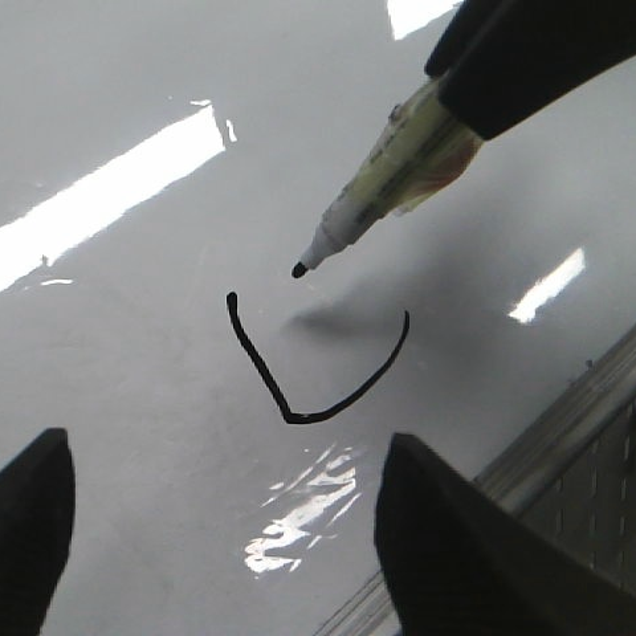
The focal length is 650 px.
<question>How far is the marker at (425, 146) displaced sideways from the gripper fingers? [centimeters] A rough figure will do. Tell me briefly.</question>
<answer>Best guess: 6 cm right.</answer>
<question>How much farther forward along the gripper's pointing direction is the marker at (425, 146) than the fingertips? [centimeters] A rough figure will do. Tell me briefly.</question>
<answer>About 9 cm.</answer>
